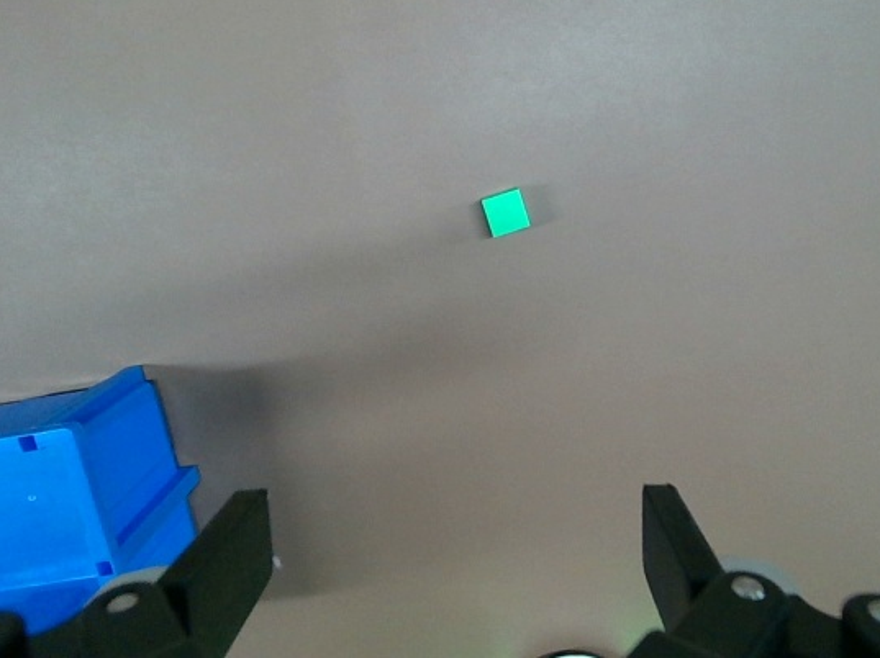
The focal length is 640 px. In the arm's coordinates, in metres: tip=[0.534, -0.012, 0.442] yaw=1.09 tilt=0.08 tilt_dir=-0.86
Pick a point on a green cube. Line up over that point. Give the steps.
Green cube: pixel (505, 213)
Spot straight below the gripper: (496, 242)
Gap right in the picture ≈ 0.010 m
Gap up in the picture ≈ 0.030 m
Picture right, in the arm's axes = (cos(yaw), sin(yaw)) = (cos(1.09), sin(1.09)) = (0.462, 0.887)
Picture up, in the arm's axes = (-sin(yaw), cos(yaw)) = (-0.887, 0.462)
Move = gap right · picture right + gap up · picture up = 0.010 · (0.462, 0.887) + 0.030 · (-0.887, 0.462) = (-0.022, 0.023) m
Goal = tip + move = (0.534, -0.012) + (-0.022, 0.023) = (0.512, 0.011) m
Length of the move = √((-0.022)² + 0.023²) = 0.032 m
Lined up before the move (within 0.02 m)? 0.032 ≥ 0.02, so no
